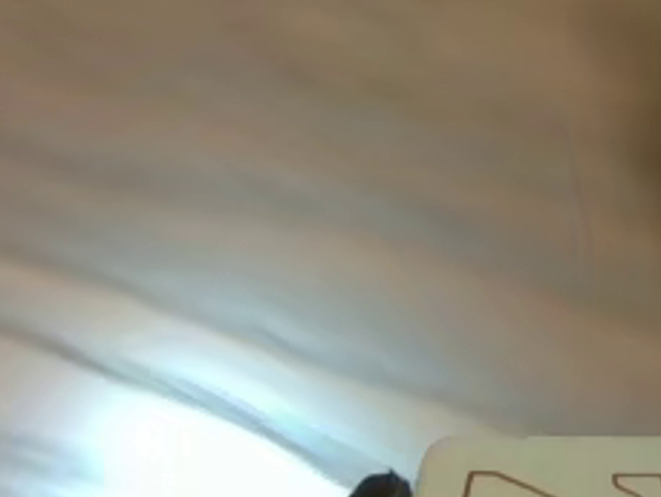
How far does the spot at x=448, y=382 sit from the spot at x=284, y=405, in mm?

distance from the spot at x=284, y=405 to the spot at x=448, y=382 is roughly 30 mm

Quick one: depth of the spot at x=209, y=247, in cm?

Seen from the camera, the spot at x=209, y=247 lies at a depth of 17.4 cm.

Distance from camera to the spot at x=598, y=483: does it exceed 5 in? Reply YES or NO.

NO

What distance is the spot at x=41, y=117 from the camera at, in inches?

From the viewpoint of this photo, the spot at x=41, y=117 is 7.1 in away.

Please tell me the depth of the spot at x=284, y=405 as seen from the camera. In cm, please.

In camera coordinates, the spot at x=284, y=405 has a depth of 17.4 cm.

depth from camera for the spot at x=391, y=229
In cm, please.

Relative to the camera, the spot at x=391, y=229 sits at a depth of 16.4 cm.

